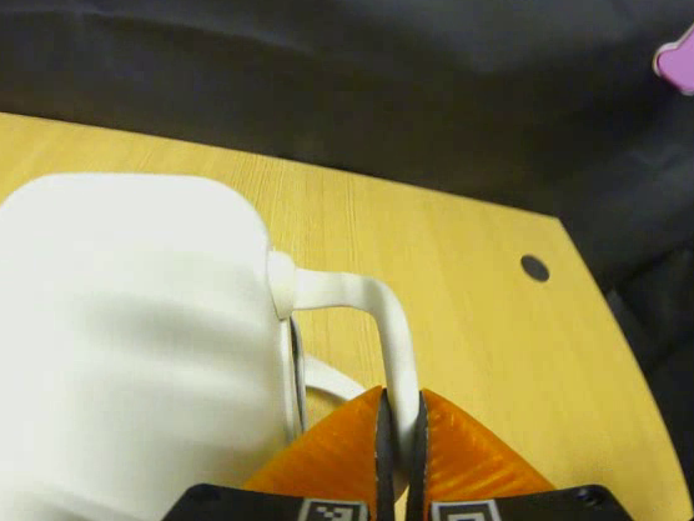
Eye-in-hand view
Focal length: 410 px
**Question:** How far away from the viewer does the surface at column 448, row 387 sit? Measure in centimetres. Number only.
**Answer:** 35.7

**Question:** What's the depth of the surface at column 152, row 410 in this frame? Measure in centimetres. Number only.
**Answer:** 12.1

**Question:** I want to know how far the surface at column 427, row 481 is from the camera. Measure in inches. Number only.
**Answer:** 3.2

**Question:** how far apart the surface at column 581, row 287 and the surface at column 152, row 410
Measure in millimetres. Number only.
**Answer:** 568

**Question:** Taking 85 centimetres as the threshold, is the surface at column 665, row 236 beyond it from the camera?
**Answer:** no

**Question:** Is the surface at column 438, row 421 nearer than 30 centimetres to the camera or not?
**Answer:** yes

